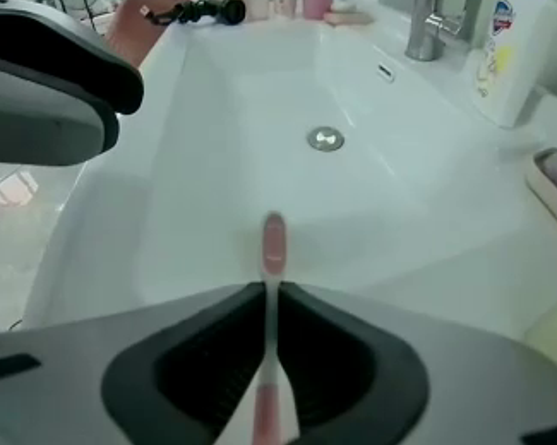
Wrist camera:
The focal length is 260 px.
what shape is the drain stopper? round
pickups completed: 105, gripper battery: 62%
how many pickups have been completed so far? 105 pickups have been completed so far.
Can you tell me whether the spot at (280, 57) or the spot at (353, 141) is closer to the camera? spot at (353, 141)
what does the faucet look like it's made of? it looks like shiny metal, probably with a chrome finish.
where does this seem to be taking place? it looks like a bathroom, right over a white sink.
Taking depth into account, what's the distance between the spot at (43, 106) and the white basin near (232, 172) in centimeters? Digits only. 34.0
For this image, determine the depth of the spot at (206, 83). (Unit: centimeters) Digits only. 46.7
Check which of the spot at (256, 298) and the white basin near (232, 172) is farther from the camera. white basin near (232, 172)
